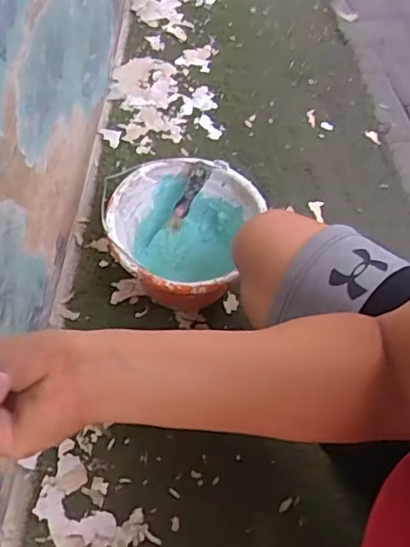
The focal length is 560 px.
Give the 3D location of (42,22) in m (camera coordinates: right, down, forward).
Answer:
(-0.217, -0.334, 0.712)

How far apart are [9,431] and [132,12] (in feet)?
4.181

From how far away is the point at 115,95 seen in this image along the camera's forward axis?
3.911ft

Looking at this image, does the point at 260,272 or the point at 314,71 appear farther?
the point at 314,71

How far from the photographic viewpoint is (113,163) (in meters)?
1.104

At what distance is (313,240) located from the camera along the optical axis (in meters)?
0.659

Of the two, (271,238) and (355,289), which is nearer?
(355,289)

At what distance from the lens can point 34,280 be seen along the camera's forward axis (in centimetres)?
80.7

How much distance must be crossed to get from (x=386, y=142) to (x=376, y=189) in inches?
5.61

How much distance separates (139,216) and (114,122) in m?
0.322

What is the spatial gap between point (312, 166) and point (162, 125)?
32.8cm

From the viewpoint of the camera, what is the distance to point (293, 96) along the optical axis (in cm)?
125.8

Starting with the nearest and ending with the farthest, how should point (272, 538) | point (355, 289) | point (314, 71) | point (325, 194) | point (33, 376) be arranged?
point (33, 376) → point (355, 289) → point (272, 538) → point (325, 194) → point (314, 71)

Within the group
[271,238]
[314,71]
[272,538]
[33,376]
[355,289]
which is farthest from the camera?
[314,71]

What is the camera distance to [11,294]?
0.704m

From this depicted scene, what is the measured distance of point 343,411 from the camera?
0.429 m

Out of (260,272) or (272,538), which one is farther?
(272,538)

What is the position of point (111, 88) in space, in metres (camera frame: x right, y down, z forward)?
(-0.207, -0.408, 1.198)

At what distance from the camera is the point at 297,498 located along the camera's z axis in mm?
813

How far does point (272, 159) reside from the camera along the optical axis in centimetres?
114.4

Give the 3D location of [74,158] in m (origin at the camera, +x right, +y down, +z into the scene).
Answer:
(-0.229, -0.201, 0.955)

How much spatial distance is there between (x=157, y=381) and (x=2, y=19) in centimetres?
44.3

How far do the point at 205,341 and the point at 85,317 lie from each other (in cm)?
55.5
